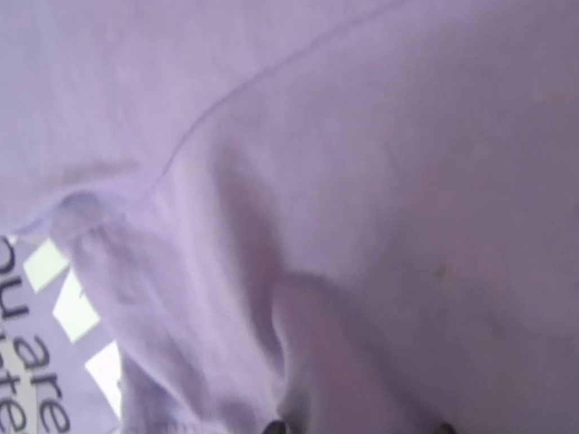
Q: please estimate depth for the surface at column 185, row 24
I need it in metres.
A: 0.101 meters
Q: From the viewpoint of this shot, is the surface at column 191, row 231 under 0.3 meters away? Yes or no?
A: yes
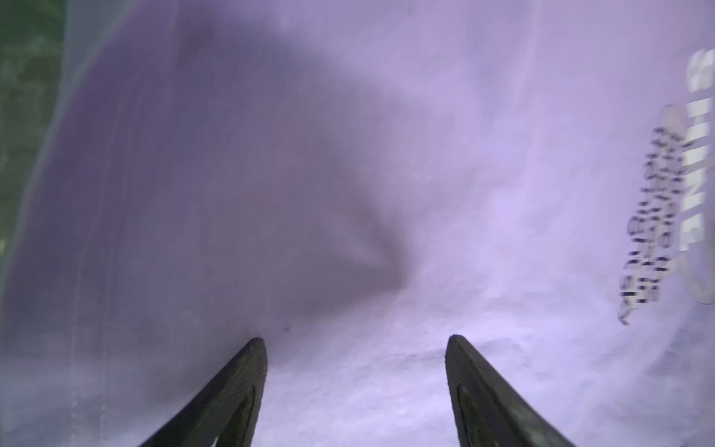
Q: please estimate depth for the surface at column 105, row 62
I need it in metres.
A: 0.074 meters
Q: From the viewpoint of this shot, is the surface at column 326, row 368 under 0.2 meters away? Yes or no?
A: yes
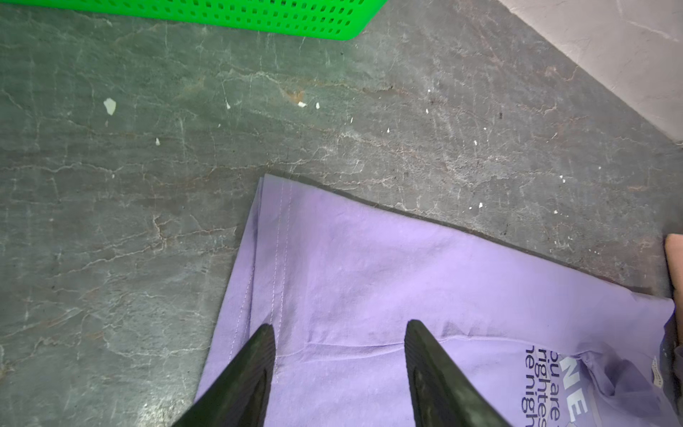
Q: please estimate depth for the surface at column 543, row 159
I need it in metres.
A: 0.323 meters
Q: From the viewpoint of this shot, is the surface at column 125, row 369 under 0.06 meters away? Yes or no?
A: no
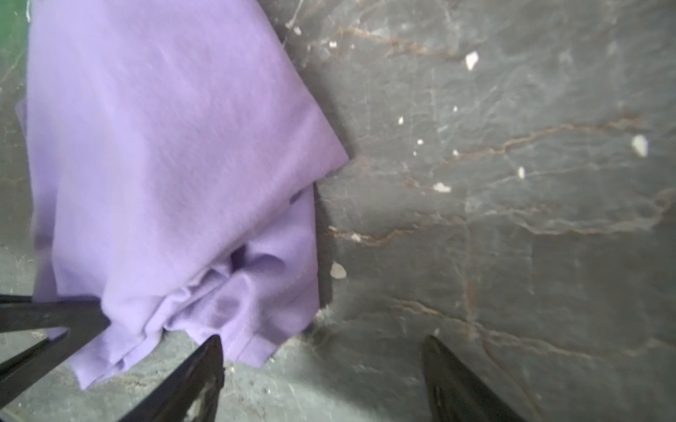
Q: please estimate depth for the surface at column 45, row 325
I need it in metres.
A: 0.117 meters
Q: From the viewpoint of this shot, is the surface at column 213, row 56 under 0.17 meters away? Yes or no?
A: yes
